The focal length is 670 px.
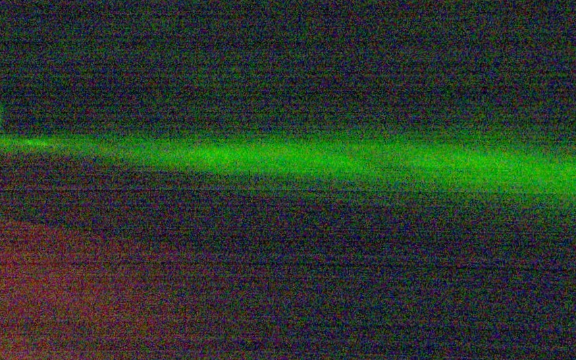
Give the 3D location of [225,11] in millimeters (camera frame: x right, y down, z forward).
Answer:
(-3283, -8611, 35124)

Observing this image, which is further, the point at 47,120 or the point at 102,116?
the point at 47,120

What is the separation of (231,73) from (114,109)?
34.8ft

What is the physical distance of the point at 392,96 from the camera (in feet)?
89.9

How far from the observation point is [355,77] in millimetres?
28638

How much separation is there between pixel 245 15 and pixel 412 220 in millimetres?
27847

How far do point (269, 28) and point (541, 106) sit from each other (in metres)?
11.2

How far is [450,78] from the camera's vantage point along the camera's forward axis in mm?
27017

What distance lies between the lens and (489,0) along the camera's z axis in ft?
85.7

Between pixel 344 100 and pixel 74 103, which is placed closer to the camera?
pixel 344 100

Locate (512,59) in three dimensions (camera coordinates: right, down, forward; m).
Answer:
(7.64, -4.15, 25.17)

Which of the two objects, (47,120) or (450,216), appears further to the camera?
(47,120)

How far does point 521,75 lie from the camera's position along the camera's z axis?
2600 centimetres

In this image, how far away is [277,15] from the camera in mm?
29670

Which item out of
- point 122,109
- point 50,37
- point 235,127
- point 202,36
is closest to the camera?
point 235,127

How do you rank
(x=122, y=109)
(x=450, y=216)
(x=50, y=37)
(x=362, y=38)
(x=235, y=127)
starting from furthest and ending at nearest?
(x=122, y=109) → (x=50, y=37) → (x=235, y=127) → (x=362, y=38) → (x=450, y=216)

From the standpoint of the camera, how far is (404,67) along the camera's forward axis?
2668 centimetres

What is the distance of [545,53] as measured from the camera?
2611cm

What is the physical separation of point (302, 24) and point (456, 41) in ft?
20.9

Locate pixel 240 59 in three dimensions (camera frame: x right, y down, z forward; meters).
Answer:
(-2.10, -5.15, 29.60)

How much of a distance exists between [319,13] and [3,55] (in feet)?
75.9

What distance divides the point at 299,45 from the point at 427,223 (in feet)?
90.9

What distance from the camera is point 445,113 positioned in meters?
24.8
